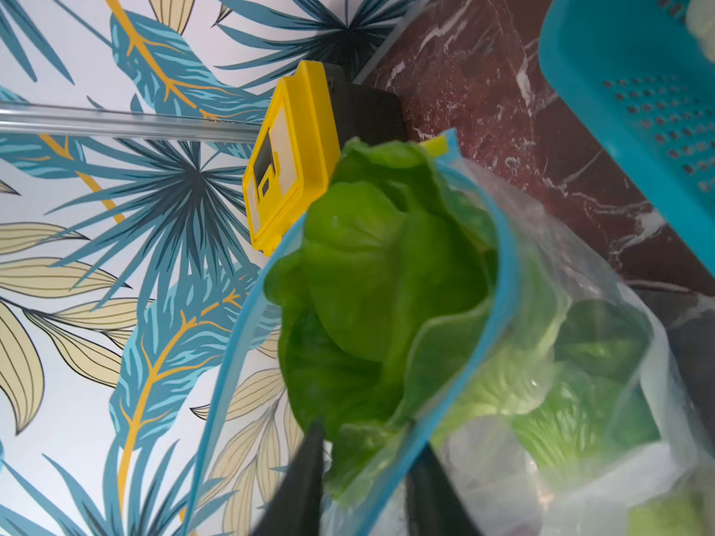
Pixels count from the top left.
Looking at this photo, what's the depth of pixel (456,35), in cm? 35.8 cm
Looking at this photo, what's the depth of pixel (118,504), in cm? 54.1 cm
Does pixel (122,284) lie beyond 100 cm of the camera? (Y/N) N
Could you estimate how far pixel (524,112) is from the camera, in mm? 304 mm
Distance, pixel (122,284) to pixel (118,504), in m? 0.362 m
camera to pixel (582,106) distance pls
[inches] 6.9 in
